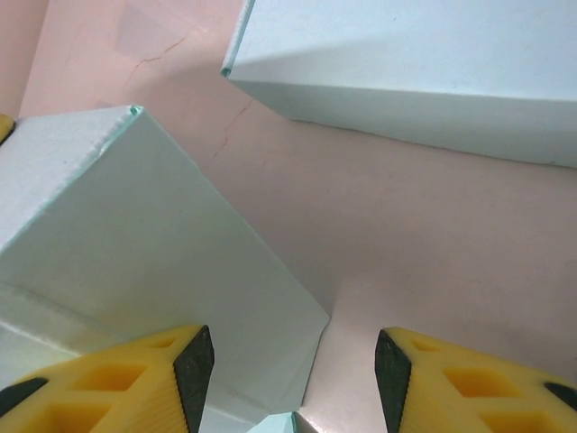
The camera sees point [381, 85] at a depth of 9.1 centimeters.
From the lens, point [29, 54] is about 60.5 centimeters away.
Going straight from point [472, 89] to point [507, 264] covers 5.4 centimeters.
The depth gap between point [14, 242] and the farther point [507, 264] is 4.2 centimeters.
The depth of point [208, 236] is 8.7 centimeters.
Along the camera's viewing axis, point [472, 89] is 7.6 centimeters out.
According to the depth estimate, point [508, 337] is 9.8 centimeters from the camera.
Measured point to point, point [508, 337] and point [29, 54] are 78.1 centimeters apart.
